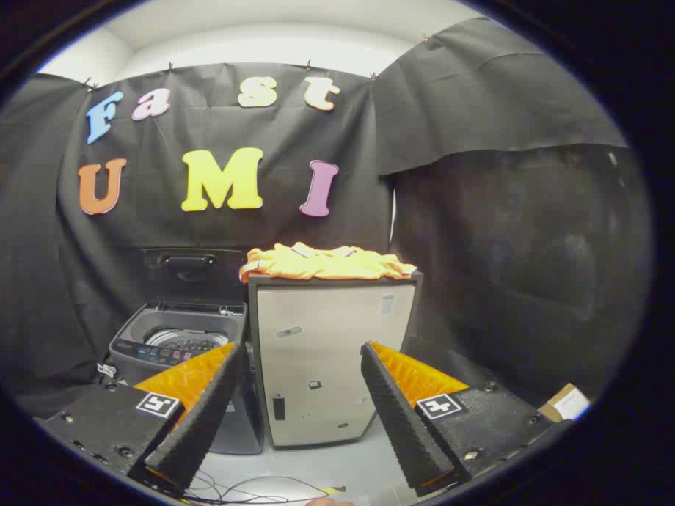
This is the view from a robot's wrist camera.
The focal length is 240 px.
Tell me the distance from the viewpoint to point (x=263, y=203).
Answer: 38.3 inches
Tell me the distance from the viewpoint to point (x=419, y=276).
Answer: 20.4 inches
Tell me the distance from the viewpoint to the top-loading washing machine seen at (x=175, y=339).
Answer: 23.0 inches
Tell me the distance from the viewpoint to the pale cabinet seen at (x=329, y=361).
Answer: 20.3 inches
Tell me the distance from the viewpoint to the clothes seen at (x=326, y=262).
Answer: 21.5 inches
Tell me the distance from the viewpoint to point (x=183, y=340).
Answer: 23.4 inches
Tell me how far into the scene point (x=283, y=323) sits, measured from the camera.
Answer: 18.2 inches
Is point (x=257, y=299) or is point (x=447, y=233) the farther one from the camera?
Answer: Point (x=447, y=233)
